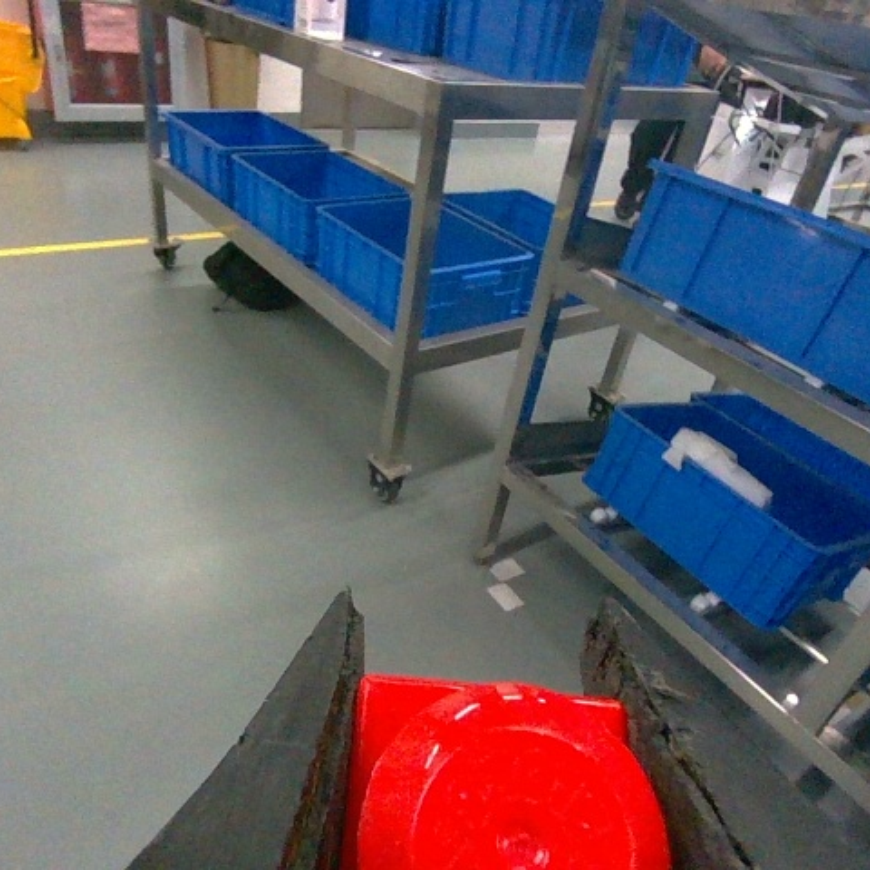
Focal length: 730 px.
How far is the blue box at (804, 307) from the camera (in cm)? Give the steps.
Real size ≈ 17.1 cm
Endpoints: (786, 359), (835, 226)
Size in pixels = √((835 − 786)² + (359 − 226)²) = 142 px
Depth = focal length × real size / size in pixels = 730 × 17.1 / 142 = 87.9 cm
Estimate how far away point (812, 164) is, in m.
1.47
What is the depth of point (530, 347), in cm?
127.3
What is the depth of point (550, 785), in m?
0.07
